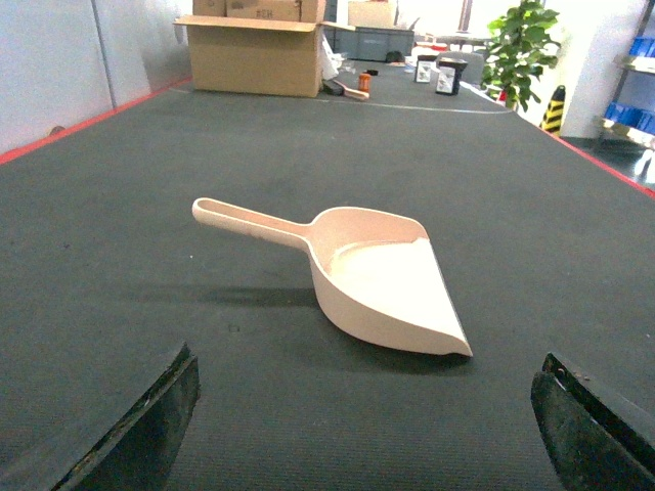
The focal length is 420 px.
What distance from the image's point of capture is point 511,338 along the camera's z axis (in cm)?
42.3

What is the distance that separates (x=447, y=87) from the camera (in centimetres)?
178.8

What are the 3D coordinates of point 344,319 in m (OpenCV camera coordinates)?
(0.007, 0.063, 0.401)

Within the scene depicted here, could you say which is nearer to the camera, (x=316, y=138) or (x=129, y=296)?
(x=129, y=296)

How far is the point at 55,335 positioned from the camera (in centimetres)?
39.4

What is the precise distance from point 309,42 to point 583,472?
1.578 meters

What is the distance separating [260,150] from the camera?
0.952m

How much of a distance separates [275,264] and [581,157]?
2.908 feet

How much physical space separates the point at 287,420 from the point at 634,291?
0.455m

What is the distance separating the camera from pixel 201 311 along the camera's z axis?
436mm

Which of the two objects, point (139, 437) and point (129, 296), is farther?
point (129, 296)

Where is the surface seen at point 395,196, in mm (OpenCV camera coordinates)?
(106, -106, 750)

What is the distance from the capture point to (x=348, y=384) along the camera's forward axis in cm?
36.3

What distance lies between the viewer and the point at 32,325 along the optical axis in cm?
40.4

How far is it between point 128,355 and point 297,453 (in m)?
0.184

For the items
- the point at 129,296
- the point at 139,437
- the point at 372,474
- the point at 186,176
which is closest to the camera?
the point at 139,437

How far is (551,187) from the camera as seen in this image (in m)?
0.832

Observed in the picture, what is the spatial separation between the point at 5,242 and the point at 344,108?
1.114 meters

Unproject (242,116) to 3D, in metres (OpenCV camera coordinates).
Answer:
(-0.290, -0.427, 1.262)

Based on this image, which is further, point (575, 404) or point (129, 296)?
point (129, 296)

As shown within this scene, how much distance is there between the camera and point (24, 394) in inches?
13.24

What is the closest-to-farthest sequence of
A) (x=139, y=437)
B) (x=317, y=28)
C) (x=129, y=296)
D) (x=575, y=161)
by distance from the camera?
(x=139, y=437)
(x=129, y=296)
(x=575, y=161)
(x=317, y=28)

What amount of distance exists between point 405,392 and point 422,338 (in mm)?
53
